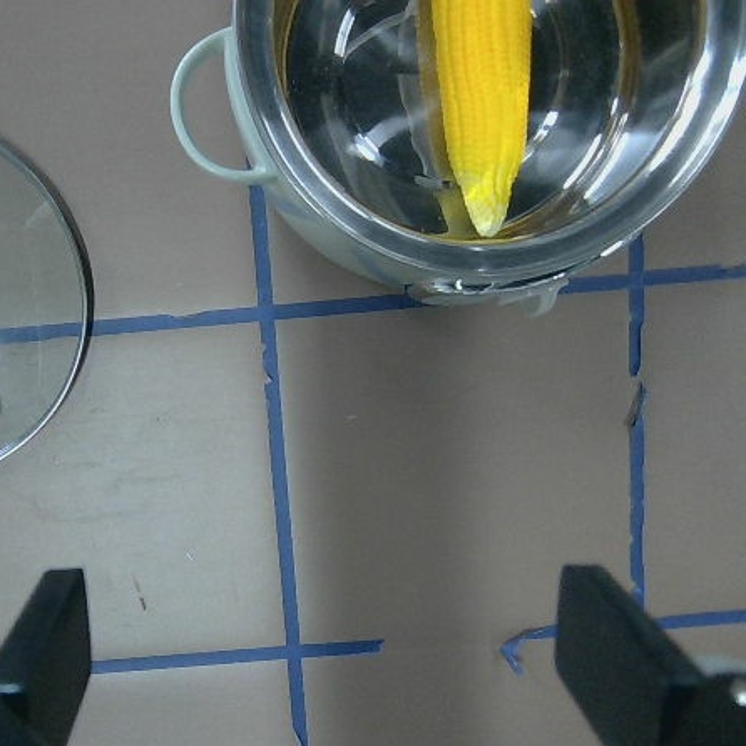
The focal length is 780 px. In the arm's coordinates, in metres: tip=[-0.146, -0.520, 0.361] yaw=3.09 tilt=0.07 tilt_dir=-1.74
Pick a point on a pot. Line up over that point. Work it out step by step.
Pot: at (636, 82)
Spot straight below the gripper: (290, 385)
Offset right in the picture ≈ 0.178 m
Offset up in the picture ≈ 0.162 m
Picture right, in the arm's axes = (cos(yaw), sin(yaw)) = (cos(3.09), sin(3.09)) = (-0.999, 0.052)
Picture up, in the arm's axes = (-sin(yaw), cos(yaw)) = (-0.052, -0.999)
Move = offset right × picture right + offset up × picture up = 0.178 × (-0.999, 0.052) + 0.162 × (-0.052, -0.999) = (-0.186, -0.153) m
Target = tip + move = (-0.146, -0.520) + (-0.186, -0.153) = (-0.332, -0.673) m
Length of the move = √((-0.186)² + (-0.153)²) = 0.241 m
Lined up before the move (within 0.02 m)? 0.241 ≥ 0.02, so no
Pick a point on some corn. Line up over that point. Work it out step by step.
Corn: at (482, 37)
Spot straight below the gripper: (290, 385)
Offset right in the picture ≈ 0.097 m
Offset up in the picture ≈ 0.183 m
Picture right, in the arm's axes = (cos(yaw), sin(yaw)) = (cos(3.09), sin(3.09)) = (-0.999, 0.052)
Picture up, in the arm's axes = (-sin(yaw), cos(yaw)) = (-0.052, -0.999)
Move = offset right × picture right + offset up × picture up = 0.097 × (-0.999, 0.052) + 0.183 × (-0.052, -0.999) = (-0.106, -0.178) m
Target = tip + move = (-0.146, -0.520) + (-0.106, -0.178) = (-0.252, -0.698) m
Length of the move = √((-0.106)² + (-0.178)²) = 0.207 m
Lined up before the move (within 0.02 m)? 0.207 ≥ 0.02, so no
